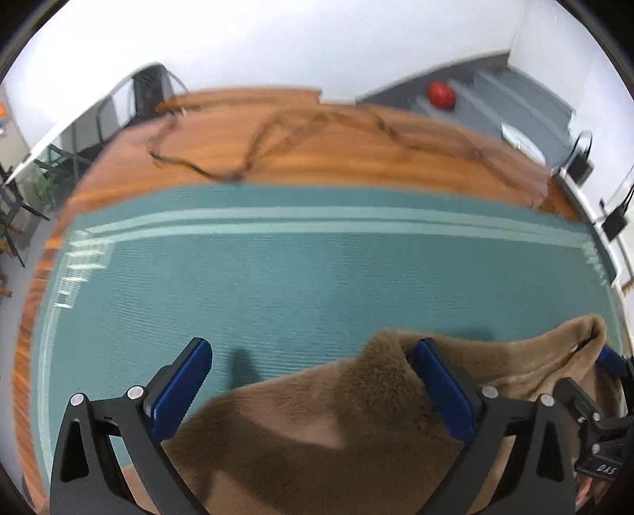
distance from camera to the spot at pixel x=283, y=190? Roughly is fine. ~19 cm
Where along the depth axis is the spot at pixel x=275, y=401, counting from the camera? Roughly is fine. ~10 cm
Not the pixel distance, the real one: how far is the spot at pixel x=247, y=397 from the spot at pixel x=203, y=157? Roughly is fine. ~23 cm
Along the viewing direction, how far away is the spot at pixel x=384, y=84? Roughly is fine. ~119 cm
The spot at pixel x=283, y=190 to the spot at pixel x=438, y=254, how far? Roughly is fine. ~13 cm
